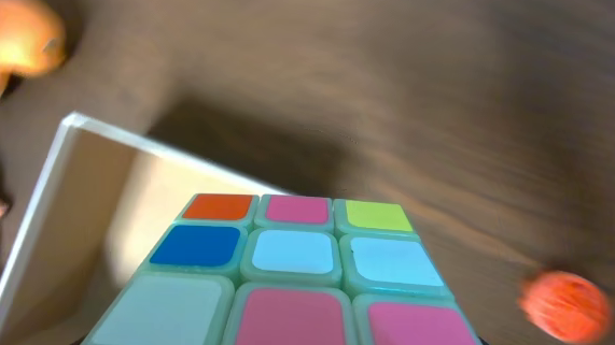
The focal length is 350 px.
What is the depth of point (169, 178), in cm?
33.3
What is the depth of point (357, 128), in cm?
31.9
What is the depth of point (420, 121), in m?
0.313
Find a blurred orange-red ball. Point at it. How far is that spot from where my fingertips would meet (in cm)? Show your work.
Where the fingertips would meet: at (284, 306), depth ≈ 9.5 cm
Blurred orange-red ball: at (562, 306), depth ≈ 27.3 cm
Ahead = object depth − fingertip depth = 27.3 − 9.5 = 17.8 cm
Right of the fingertips ≈ 21.9 cm
Down from the fingertips ≈ 6.7 cm
Distance = √(ahead² + right² + down²) = √(17.8² + 21.9² + 6.7²) = 29.0 cm
